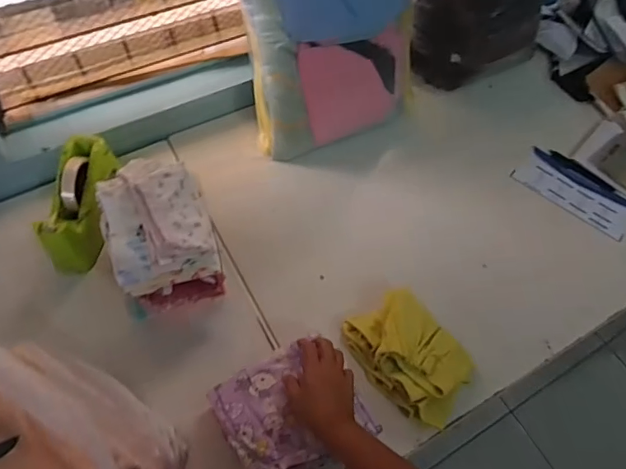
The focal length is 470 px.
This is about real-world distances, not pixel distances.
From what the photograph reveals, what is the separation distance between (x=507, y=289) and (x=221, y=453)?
0.517 m

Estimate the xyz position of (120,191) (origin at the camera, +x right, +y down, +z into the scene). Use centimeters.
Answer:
(-26.7, -6.0, 65.5)

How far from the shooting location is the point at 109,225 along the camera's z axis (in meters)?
0.645

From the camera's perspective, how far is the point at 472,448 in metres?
1.261

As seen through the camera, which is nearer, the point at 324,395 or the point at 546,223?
the point at 324,395

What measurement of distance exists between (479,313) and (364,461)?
14.90 inches

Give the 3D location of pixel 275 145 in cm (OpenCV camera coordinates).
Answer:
(-6.9, -16.5, 86.9)

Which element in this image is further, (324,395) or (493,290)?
(493,290)

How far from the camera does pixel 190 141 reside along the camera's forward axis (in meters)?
0.922

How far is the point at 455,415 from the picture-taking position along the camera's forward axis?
65.7 cm

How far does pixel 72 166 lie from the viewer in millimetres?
728

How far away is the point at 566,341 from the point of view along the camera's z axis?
0.725 metres

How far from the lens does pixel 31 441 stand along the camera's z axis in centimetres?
37.6

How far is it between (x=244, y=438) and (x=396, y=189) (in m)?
0.515

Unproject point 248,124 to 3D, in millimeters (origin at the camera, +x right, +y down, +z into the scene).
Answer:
(-130, -221, 948)

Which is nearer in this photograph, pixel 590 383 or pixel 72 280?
pixel 72 280

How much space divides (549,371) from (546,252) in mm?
730

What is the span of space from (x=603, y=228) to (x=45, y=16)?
1.033 metres

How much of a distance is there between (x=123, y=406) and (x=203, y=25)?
0.739 meters

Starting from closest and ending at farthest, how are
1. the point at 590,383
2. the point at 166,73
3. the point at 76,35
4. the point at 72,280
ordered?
the point at 72,280 < the point at 76,35 < the point at 166,73 < the point at 590,383

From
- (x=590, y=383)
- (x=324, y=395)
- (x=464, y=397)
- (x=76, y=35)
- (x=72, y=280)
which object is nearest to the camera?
(x=324, y=395)

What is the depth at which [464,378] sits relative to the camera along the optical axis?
671 millimetres

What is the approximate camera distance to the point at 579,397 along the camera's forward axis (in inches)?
53.48
